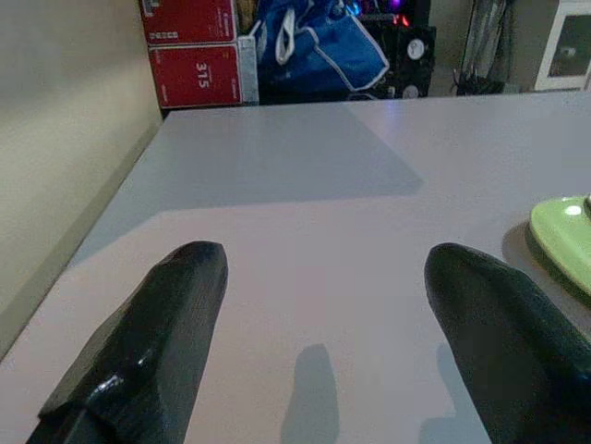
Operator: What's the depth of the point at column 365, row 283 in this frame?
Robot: 24.1 centimeters from the camera.
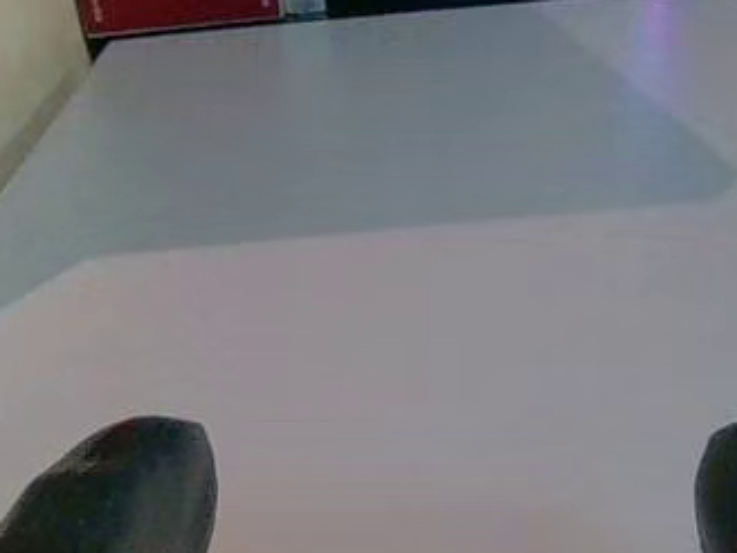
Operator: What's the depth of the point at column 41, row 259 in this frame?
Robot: 34.2 centimeters from the camera.
